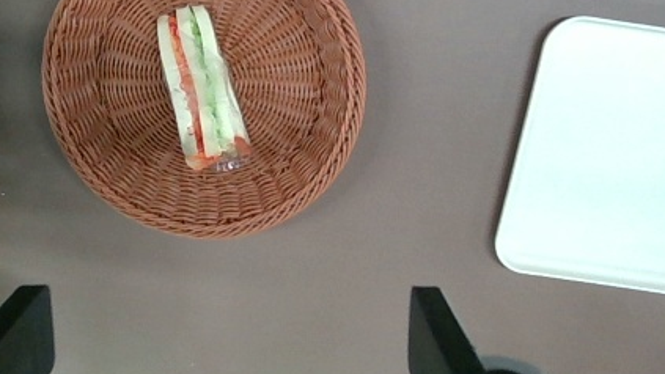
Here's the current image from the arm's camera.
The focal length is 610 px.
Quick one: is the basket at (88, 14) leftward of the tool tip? yes
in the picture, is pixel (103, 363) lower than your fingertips Yes.
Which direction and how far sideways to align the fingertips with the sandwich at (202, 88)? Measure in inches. 2.0 inches to the left, approximately.
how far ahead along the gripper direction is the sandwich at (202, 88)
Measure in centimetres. Estimated 35.2 centimetres.
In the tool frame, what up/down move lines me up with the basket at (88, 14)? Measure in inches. You'd move 2.5 inches up.
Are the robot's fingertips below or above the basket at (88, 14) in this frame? In the frame, the robot's fingertips are below the basket at (88, 14).
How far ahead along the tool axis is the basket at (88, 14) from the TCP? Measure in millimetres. Looks like 414 millimetres.
